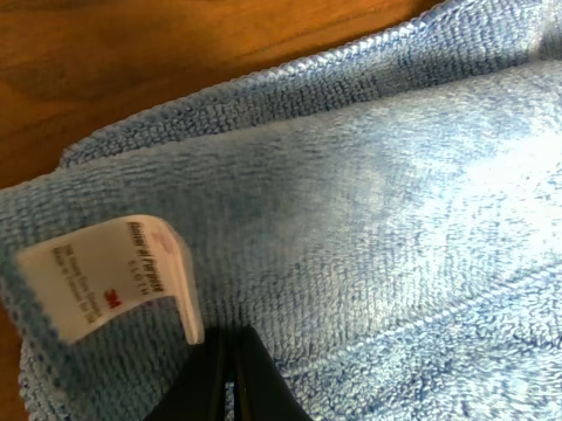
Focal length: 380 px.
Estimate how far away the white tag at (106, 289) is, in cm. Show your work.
Real size ≈ 3.2 cm
Endpoints: (41, 302), (192, 274)
Size in the image = √((192 − 41)² + (302 − 274)²) = 154 px
Depth = focal length × real size ÷ size in the image = 380 × 3.2 ÷ 154 = 7.9 cm
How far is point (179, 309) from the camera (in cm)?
8.8
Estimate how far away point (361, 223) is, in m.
0.093
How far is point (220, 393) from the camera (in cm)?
6.6
